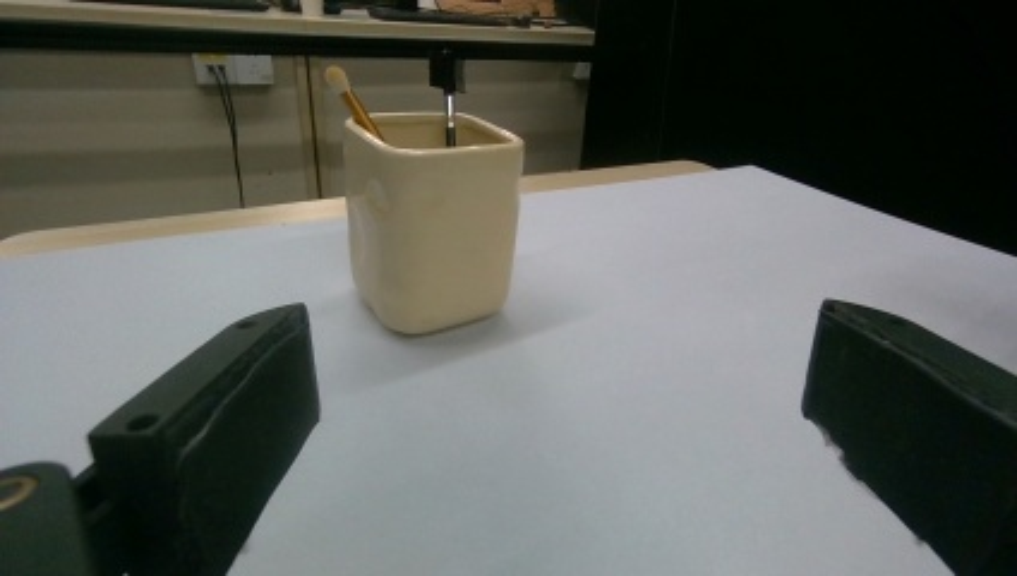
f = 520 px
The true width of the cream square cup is 3.8 inches.
